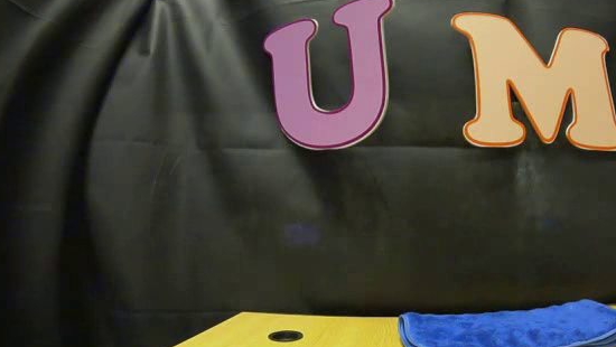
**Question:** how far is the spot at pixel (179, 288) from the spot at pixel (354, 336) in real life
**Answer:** roughly 15.0 in

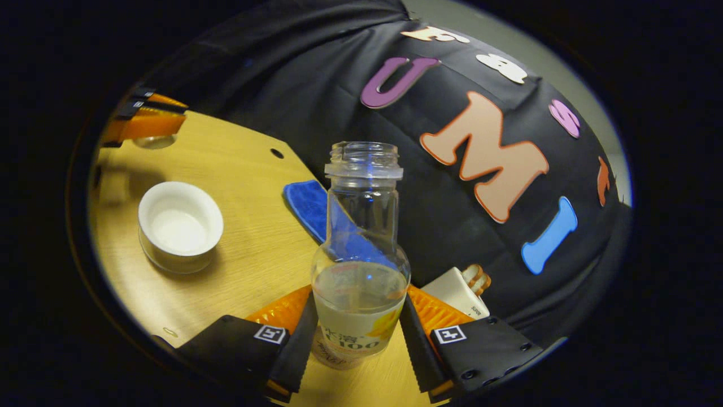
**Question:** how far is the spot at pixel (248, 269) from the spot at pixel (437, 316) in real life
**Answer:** roughly 7.9 in

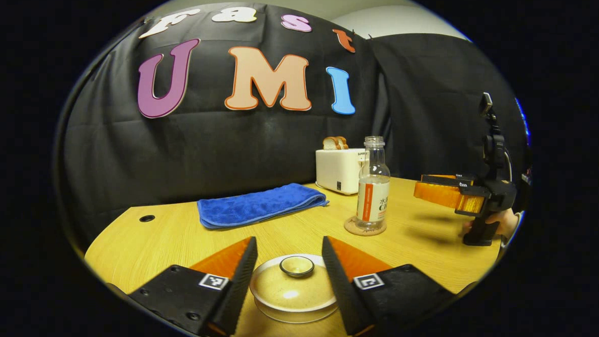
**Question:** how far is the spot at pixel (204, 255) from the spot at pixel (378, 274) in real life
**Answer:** roughly 10.5 in

